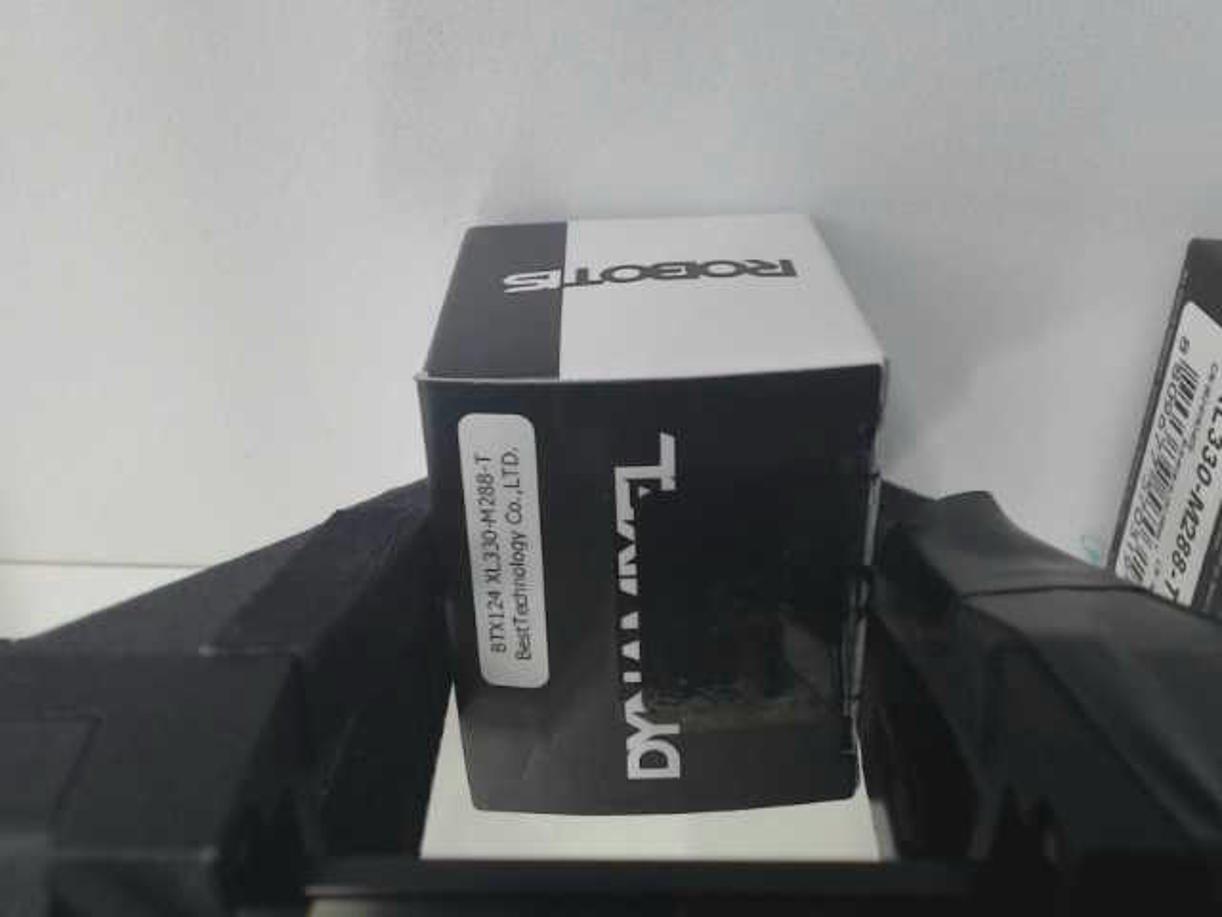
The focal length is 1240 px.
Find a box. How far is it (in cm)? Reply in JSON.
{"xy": [652, 392], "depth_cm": 12.1}
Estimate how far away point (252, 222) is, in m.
0.17
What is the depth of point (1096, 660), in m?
0.09
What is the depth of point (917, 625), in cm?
10.9
